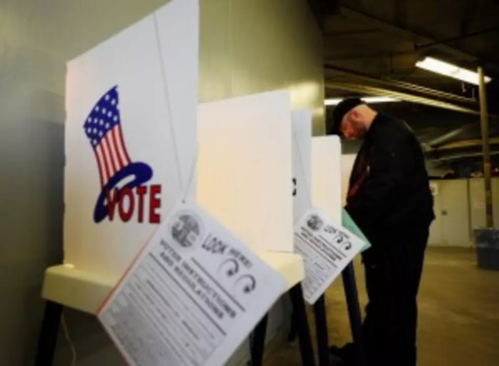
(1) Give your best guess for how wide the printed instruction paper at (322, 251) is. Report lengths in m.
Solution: 0.21 m or so.
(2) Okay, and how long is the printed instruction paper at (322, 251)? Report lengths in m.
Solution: My estimate is 0.31 m.
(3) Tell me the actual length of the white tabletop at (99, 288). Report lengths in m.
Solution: It's about 0.65 m long.
